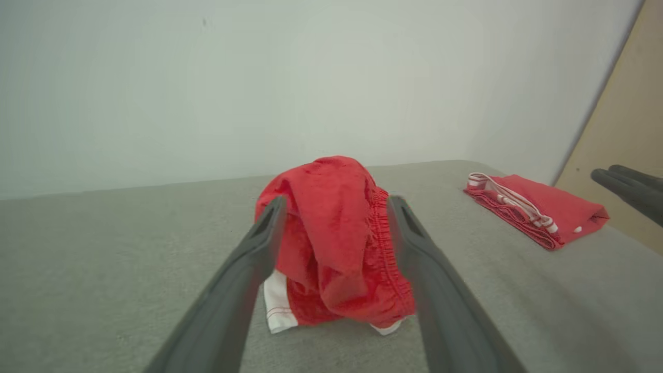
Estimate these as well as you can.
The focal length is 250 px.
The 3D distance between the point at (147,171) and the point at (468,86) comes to 87.9 cm.
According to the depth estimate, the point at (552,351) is 21.9 cm from the camera.
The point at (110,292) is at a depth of 20.8 cm.
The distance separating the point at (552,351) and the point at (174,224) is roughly 41.1 cm.
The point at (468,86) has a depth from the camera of 74.7 cm.
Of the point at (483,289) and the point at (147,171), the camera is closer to the point at (483,289).
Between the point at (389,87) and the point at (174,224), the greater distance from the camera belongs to the point at (389,87).
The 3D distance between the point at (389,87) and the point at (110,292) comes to 66.9 cm.
